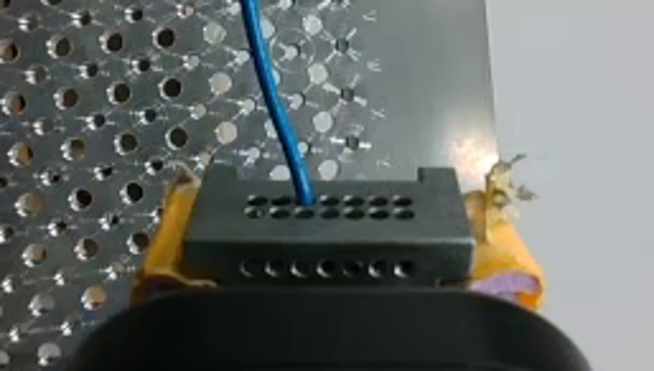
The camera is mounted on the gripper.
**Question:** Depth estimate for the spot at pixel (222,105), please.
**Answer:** Looks like 0.316m.

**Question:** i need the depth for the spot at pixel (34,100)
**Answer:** 0.306m.

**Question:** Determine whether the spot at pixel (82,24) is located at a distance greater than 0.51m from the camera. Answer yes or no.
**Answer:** no

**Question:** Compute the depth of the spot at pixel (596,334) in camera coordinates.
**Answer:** Estimated at 0.358m.

